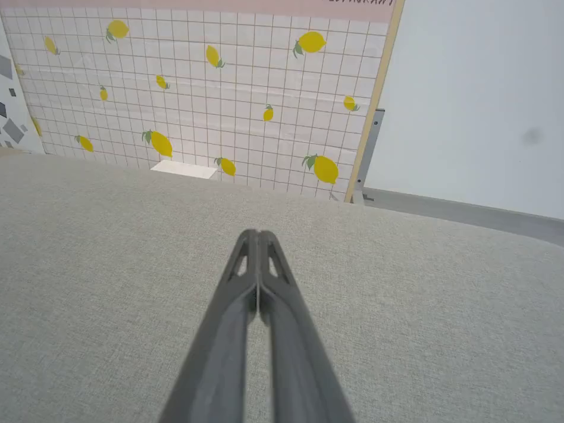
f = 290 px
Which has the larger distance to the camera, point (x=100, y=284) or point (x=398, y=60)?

point (x=398, y=60)

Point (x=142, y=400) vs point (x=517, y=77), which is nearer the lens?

point (x=142, y=400)

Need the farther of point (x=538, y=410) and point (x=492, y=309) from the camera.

point (x=492, y=309)

